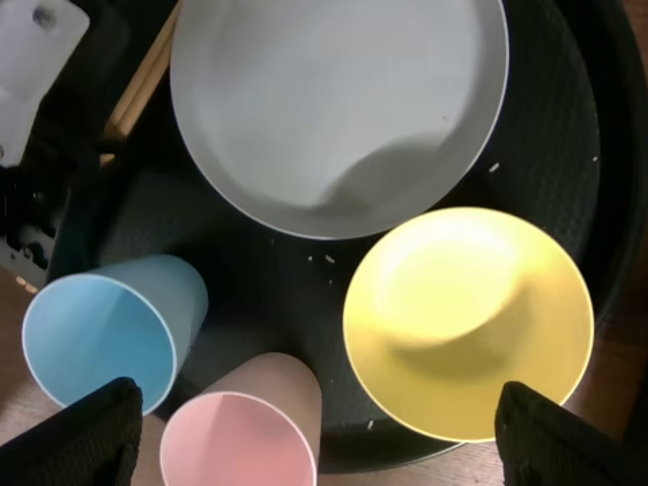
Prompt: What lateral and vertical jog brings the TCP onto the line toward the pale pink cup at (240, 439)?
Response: 4.7 cm to the left / 14.9 cm down

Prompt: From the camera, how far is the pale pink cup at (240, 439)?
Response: 26.7 cm

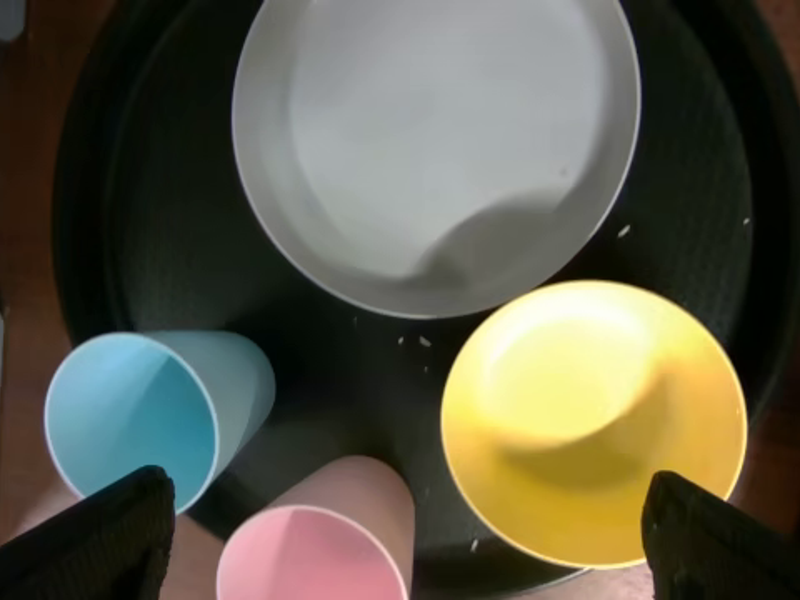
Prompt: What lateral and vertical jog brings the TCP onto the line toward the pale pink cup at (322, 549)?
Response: 4.3 cm to the left / 15.8 cm down

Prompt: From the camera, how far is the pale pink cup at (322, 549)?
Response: 27.3 cm

